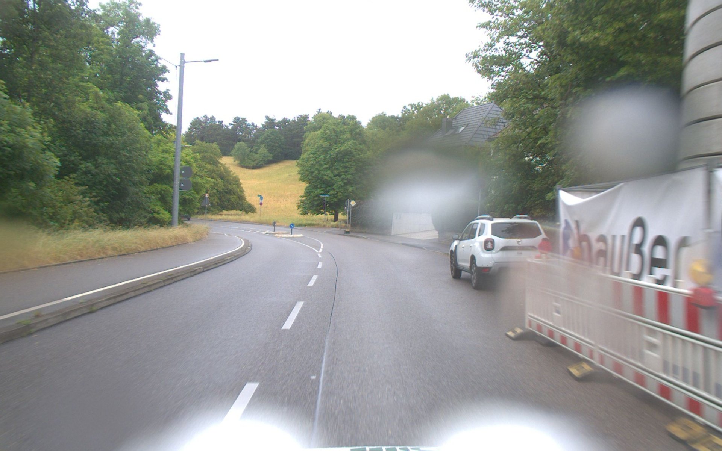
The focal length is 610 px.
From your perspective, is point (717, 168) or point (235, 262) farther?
point (235, 262)

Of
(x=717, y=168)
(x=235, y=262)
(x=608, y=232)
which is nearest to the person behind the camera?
(x=717, y=168)

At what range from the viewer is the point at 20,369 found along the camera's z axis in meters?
6.21

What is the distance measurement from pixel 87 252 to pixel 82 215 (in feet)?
23.1

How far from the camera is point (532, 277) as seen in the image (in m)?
8.23

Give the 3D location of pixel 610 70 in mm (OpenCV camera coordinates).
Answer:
(5159, -3047, 12847)

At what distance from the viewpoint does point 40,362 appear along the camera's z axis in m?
6.49

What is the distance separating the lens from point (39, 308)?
9342mm

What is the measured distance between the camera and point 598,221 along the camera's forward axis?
6629mm

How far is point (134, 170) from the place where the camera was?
2754 cm

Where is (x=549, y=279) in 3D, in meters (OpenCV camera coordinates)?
(2.29, 0.69, 7.62)

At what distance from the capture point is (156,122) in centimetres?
4859

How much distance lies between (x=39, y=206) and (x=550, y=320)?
18.9 m

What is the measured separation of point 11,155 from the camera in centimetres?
1807

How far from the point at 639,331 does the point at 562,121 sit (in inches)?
381

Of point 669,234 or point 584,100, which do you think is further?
point 584,100

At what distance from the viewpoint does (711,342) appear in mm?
4416

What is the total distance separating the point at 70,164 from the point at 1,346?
21466 millimetres

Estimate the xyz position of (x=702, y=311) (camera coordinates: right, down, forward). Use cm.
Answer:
(251, 64, 453)

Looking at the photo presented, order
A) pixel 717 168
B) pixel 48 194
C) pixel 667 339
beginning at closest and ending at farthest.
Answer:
pixel 717 168
pixel 667 339
pixel 48 194

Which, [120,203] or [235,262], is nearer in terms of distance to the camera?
[235,262]

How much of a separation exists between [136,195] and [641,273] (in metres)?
26.8

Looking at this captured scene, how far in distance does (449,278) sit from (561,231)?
8693 millimetres
